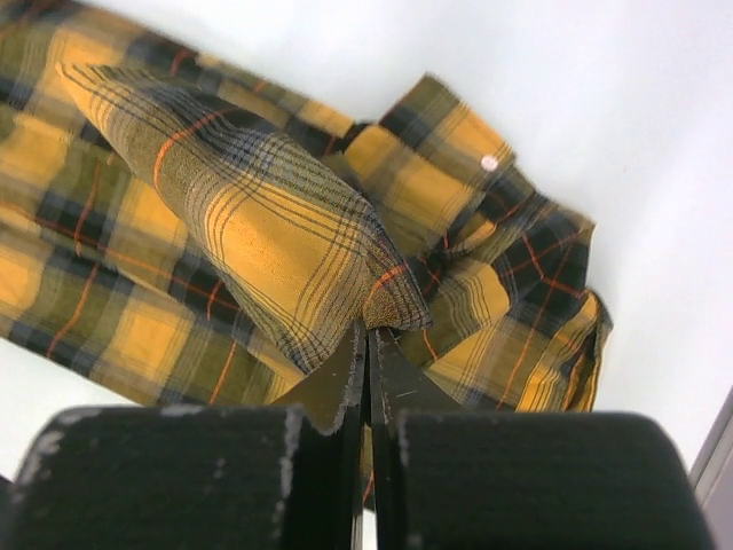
[INFO] point x=478, y=238 range from camera: 328 millimeters
[INFO] point x=486, y=183 camera depth: 334 millimeters
[INFO] closest to lens, point x=110, y=229 or point x=162, y=125: point x=162, y=125
